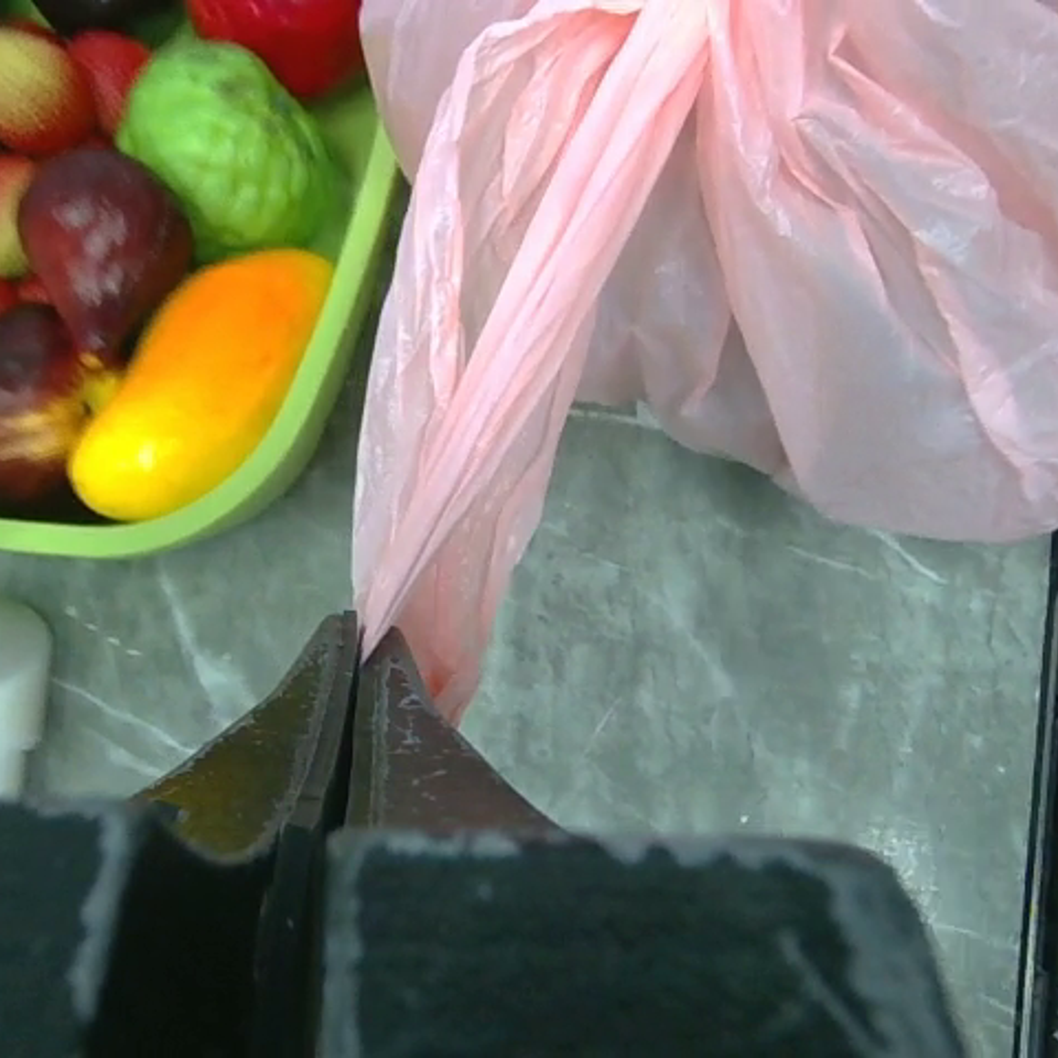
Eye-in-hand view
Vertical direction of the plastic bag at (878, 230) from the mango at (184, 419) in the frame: up
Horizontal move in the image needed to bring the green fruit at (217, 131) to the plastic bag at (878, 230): right.
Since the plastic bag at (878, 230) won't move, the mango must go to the right in the image to meet it.
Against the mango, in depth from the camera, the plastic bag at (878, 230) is closer.
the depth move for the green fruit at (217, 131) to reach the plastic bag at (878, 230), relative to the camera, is closer
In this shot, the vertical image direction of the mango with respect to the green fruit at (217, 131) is down.
